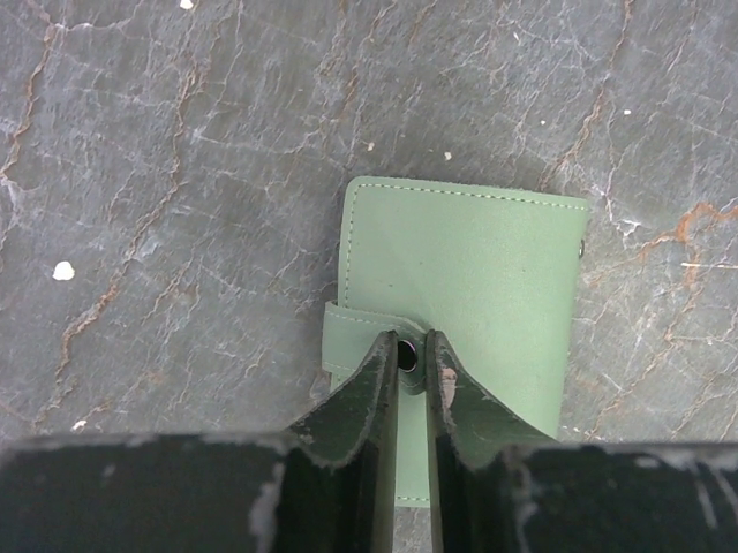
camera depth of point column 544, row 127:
16.4 centimetres
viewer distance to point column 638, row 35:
15.7 centimetres
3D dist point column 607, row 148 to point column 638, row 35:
3.8 centimetres
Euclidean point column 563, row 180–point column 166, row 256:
13.8 centimetres
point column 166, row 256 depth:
17.7 centimetres
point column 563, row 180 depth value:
16.6 centimetres
